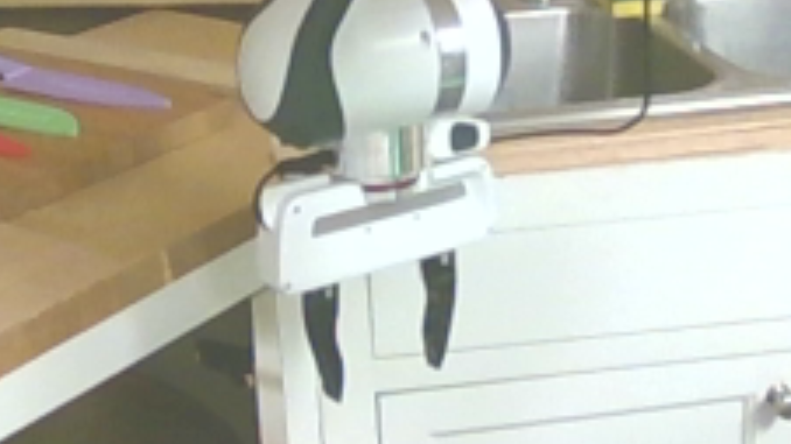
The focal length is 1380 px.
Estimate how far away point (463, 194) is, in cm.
106.5
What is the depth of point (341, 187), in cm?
100.0
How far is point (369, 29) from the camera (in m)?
0.864
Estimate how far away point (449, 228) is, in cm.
106.2
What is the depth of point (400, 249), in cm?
104.1
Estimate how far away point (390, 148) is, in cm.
98.6
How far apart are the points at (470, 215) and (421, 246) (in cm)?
5.0
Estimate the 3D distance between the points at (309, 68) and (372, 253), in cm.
23.0
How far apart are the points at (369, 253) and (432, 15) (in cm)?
21.7
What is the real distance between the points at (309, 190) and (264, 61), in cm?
15.2
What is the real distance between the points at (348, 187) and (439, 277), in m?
0.125
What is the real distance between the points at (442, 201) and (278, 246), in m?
0.145
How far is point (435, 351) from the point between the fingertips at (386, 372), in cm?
4.3
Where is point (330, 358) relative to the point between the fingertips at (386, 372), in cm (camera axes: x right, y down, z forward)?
-4.4, -1.6, -3.9
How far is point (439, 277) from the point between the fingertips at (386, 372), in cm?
8.5
